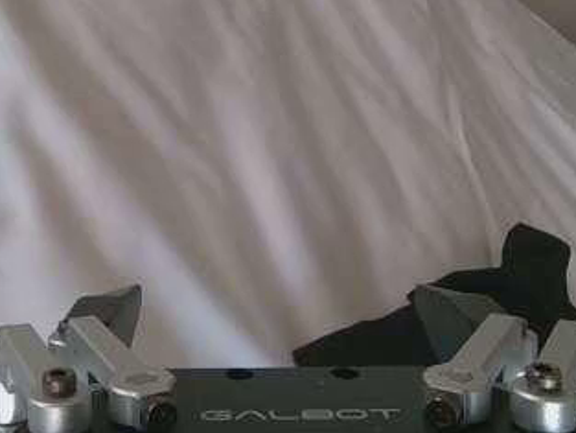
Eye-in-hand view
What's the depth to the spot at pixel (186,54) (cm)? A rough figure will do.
40 centimetres
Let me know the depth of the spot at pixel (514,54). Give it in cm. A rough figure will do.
89 centimetres
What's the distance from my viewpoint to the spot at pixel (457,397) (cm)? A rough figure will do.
13 centimetres
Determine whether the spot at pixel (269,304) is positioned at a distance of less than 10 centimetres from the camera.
no
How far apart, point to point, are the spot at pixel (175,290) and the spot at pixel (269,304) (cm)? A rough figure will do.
5 centimetres
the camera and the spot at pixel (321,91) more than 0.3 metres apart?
yes
